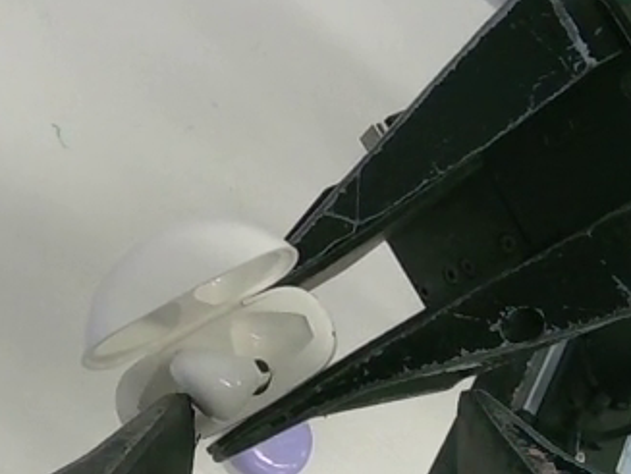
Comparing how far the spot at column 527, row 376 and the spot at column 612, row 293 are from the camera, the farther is the spot at column 527, row 376.
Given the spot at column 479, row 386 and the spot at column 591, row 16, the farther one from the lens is the spot at column 479, row 386.
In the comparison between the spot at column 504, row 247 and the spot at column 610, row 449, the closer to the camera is the spot at column 504, row 247.
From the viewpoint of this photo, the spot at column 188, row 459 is 13.6 cm away.
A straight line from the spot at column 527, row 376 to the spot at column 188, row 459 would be 44.2 cm long.
